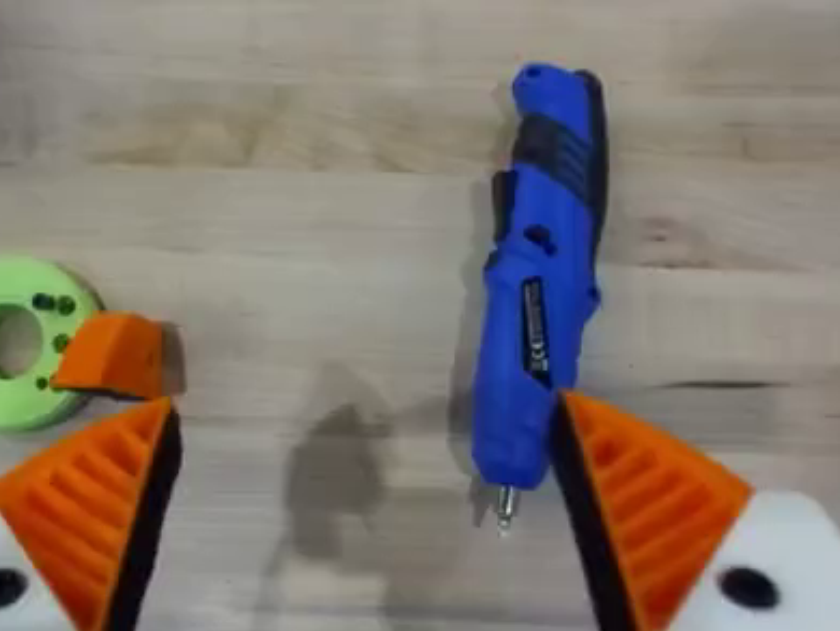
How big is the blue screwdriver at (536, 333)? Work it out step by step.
Real size: about 20.0 cm
Edges: (522, 489), (561, 69)
Size in pixels = sqrt((561 - 522)^2 + (489 - 69)^2) = 422 px
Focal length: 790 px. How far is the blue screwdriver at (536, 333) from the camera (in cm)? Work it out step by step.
Depth = focal length * real size / size in pixels = 790 * 20.0 / 422 = 37.4 cm
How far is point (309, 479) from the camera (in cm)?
39.7
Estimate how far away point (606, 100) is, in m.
0.408
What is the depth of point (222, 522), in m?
0.397
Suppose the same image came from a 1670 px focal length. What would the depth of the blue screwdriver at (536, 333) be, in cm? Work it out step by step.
Depth = focal length * real size / size in pixels = 1670 * 20.0 / 422 = 79.1 cm
